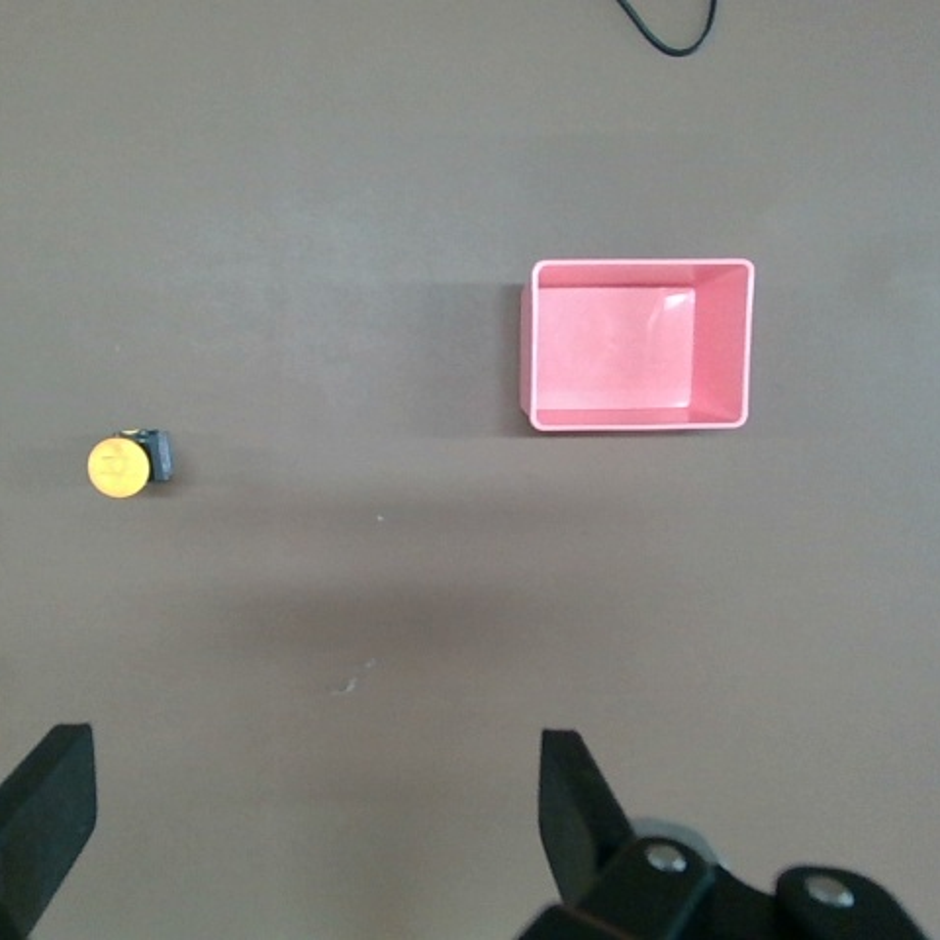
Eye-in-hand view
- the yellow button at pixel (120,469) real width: 3.8 centimetres
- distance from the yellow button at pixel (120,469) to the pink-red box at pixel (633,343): 37.4 centimetres
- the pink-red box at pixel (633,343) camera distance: 55.9 centimetres
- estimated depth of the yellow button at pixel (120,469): 48.7 centimetres
